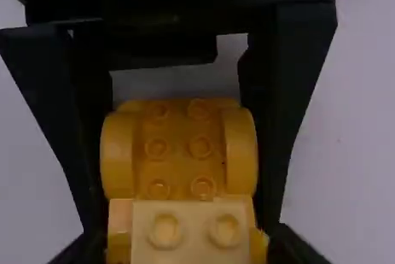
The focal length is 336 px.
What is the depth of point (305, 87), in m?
0.101
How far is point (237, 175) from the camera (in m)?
0.103
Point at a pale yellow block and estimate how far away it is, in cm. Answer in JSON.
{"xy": [198, 258], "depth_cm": 8.7}
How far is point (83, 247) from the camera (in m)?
0.078
